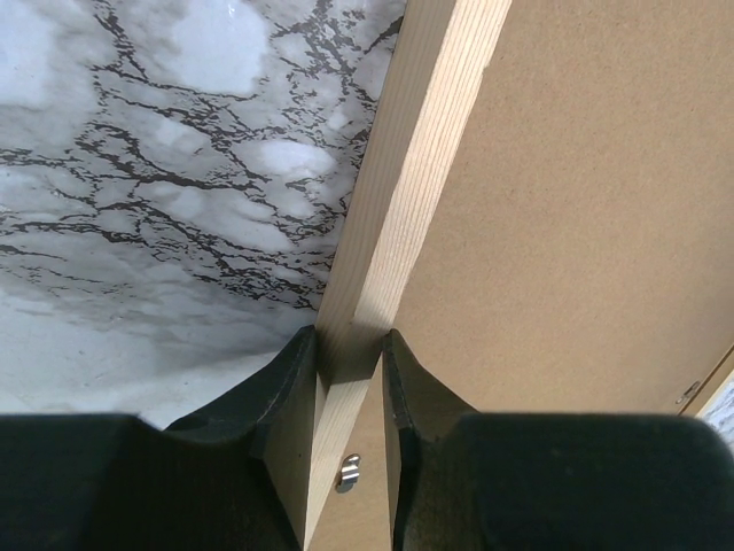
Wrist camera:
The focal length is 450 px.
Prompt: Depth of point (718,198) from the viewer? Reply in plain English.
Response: Depth: 20.1 centimetres.

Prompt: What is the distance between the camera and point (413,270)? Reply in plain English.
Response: The depth is 14.5 centimetres.

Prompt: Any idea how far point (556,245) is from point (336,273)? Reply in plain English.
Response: 8.7 centimetres

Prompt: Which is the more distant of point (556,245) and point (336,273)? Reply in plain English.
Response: Looks like point (556,245).

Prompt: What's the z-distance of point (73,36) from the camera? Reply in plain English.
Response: Its depth is about 8.6 centimetres.

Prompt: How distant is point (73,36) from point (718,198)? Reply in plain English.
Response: Best guess: 24.4 centimetres.

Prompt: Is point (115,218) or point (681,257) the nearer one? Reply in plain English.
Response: Point (115,218), it seems.

